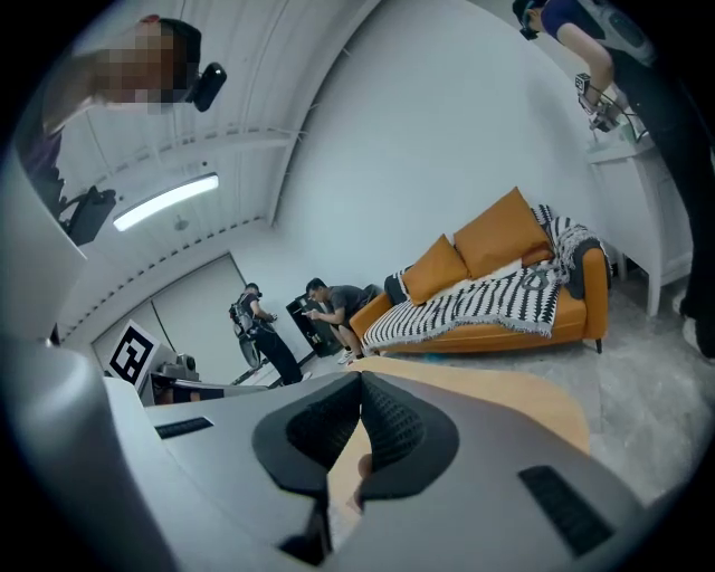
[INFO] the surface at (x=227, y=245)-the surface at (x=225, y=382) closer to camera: surface at (x=225, y=382)
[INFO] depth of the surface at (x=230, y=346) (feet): 8
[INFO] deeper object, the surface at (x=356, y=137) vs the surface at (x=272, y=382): surface at (x=272, y=382)
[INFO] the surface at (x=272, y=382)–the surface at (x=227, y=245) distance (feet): 9
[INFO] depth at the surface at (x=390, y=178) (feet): 4
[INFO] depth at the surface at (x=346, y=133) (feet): 4
